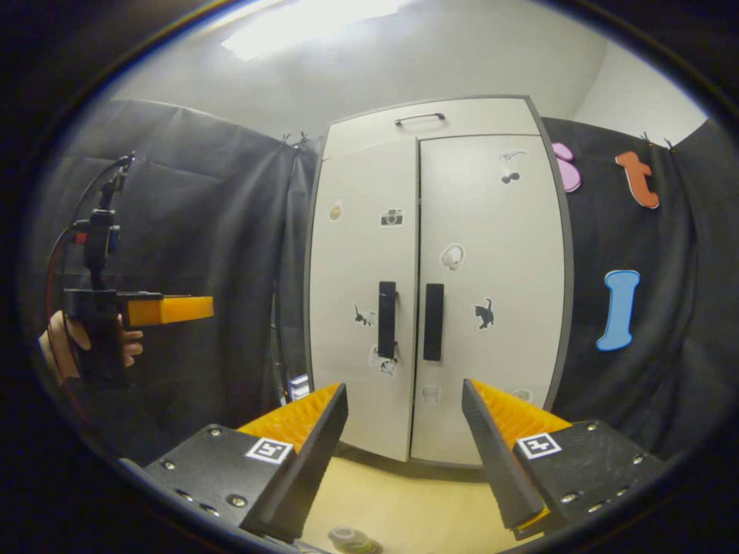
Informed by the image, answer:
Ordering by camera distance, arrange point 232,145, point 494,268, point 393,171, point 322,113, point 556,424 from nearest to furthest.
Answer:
1. point 556,424
2. point 494,268
3. point 393,171
4. point 232,145
5. point 322,113

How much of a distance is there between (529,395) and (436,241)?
0.374m

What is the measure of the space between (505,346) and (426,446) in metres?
0.333

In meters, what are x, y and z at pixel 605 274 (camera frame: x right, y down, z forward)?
(0.747, -0.017, 0.521)

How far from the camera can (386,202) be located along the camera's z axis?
0.478m

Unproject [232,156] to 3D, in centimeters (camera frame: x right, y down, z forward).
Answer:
(-59.1, -56.3, 80.1)

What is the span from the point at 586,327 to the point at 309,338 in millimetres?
842

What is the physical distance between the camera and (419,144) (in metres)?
0.463

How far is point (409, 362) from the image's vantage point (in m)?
0.445

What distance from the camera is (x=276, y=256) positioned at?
41.11 inches

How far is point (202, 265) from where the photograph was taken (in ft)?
2.752

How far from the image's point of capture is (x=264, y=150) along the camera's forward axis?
91.5 centimetres

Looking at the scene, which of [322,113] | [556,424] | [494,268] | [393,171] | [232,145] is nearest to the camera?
[556,424]

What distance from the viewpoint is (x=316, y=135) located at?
3.490 feet

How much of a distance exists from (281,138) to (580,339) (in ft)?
5.319

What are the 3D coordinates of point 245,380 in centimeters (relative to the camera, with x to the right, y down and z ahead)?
(-60.6, 54.4, 97.9)

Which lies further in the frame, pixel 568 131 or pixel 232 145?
pixel 232 145

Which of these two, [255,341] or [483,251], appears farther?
[255,341]

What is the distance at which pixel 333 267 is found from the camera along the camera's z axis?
0.539m

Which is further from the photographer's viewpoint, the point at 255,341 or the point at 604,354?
the point at 255,341

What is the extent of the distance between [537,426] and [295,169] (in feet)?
4.087

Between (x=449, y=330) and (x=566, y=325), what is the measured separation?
216 millimetres

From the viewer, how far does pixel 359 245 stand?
0.508 m
